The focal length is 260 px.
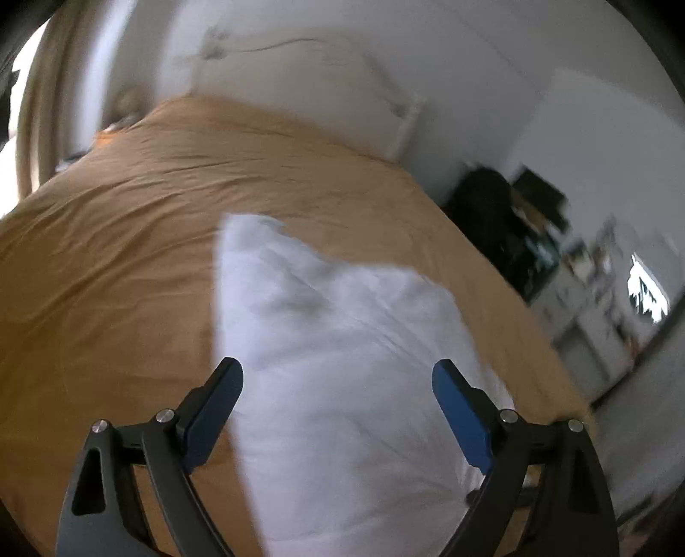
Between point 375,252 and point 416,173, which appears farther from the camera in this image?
point 416,173

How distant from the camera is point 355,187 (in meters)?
0.83

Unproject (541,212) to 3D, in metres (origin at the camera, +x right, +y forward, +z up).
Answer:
(1.349, 1.325, 0.492)

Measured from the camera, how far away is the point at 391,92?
1225 millimetres

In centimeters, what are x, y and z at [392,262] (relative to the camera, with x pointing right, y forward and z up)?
(11.6, 56.8, 5.2)

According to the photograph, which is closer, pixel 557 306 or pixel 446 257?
pixel 446 257

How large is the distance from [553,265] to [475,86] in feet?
4.16

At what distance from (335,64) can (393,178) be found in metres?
0.74

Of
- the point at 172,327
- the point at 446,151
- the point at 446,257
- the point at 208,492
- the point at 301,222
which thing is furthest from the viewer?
the point at 446,151

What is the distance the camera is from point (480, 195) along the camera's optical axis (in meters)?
1.39

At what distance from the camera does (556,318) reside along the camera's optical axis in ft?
3.61

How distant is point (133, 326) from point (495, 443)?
325mm

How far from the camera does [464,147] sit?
1.55 meters

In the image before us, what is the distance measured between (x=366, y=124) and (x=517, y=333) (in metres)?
1.37

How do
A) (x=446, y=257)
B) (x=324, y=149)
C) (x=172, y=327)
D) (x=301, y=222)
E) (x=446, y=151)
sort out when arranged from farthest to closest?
1. (x=446, y=151)
2. (x=324, y=149)
3. (x=446, y=257)
4. (x=301, y=222)
5. (x=172, y=327)

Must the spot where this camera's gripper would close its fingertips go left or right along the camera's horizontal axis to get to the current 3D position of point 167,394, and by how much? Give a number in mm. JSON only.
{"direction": "left", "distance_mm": 167}

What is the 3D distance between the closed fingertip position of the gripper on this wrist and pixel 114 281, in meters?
0.31

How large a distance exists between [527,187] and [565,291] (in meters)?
0.83

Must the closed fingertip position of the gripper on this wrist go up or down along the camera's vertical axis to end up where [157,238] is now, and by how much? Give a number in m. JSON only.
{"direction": "up", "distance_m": 0.109}

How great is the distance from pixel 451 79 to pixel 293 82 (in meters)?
0.99

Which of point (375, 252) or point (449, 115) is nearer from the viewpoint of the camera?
point (375, 252)

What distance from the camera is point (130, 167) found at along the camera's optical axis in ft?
1.37

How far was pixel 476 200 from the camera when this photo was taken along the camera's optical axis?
1.41m

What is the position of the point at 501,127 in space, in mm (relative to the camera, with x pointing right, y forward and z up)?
(1238, 1450, 1206)

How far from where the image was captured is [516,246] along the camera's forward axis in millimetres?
1381

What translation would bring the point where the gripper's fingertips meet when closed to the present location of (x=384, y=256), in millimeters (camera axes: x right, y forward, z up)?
(98, 439, 99)

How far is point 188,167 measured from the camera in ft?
1.68
